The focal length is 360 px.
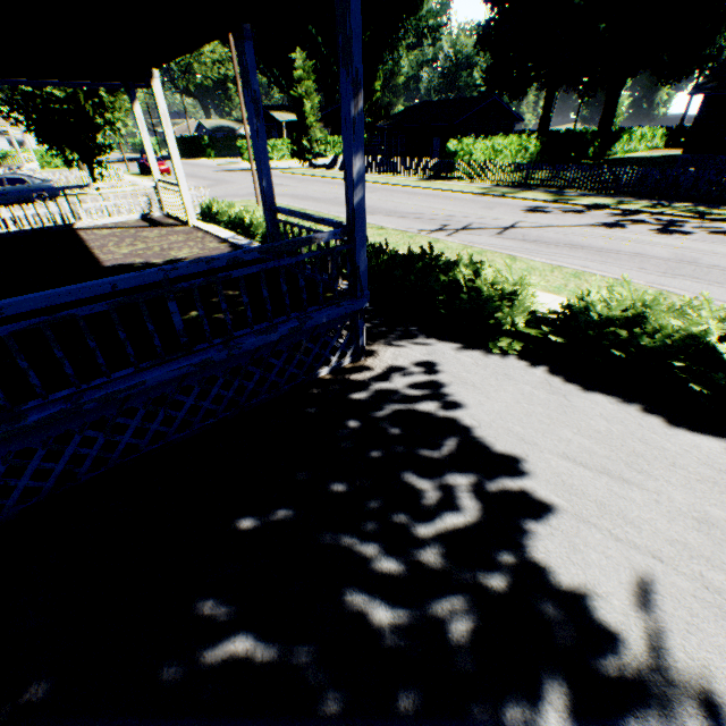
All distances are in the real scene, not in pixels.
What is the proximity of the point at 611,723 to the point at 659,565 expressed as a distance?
135 centimetres

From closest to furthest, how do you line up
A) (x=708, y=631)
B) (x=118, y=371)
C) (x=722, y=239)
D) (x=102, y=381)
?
(x=708, y=631), (x=102, y=381), (x=118, y=371), (x=722, y=239)

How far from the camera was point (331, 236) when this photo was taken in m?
4.68

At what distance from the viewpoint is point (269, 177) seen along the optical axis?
6270 millimetres

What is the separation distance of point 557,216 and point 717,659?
1547 cm

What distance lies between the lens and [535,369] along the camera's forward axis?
5559 millimetres

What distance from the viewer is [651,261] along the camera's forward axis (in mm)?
9625

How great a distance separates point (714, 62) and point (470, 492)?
4935 cm

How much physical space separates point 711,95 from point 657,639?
114ft

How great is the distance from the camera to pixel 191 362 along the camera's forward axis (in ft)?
13.1

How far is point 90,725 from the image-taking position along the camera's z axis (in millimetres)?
2328

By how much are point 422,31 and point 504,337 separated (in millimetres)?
69183

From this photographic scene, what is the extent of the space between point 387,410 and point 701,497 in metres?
3.35

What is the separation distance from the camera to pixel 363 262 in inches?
202

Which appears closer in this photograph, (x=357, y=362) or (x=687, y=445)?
(x=687, y=445)

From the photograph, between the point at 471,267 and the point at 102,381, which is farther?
the point at 471,267

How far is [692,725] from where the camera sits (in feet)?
7.37

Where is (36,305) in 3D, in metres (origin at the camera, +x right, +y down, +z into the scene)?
(-2.76, -0.49, 3.08)

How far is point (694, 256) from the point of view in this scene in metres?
9.81

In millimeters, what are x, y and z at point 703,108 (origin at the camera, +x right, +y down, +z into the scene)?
(22317, -16673, 23766)

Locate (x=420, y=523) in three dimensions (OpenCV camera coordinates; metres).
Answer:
(0.54, 1.52, 3.45)

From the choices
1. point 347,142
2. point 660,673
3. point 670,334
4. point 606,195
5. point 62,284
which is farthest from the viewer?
point 606,195

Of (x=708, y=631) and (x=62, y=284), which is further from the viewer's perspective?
(x=62, y=284)
